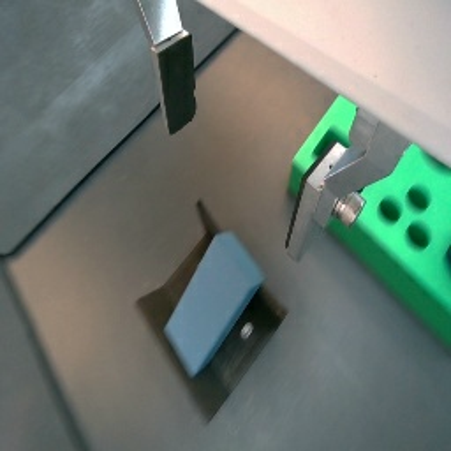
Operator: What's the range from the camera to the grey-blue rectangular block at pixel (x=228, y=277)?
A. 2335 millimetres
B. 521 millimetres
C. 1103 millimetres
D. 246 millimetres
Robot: D
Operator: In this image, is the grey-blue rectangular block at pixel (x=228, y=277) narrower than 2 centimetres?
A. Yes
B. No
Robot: B
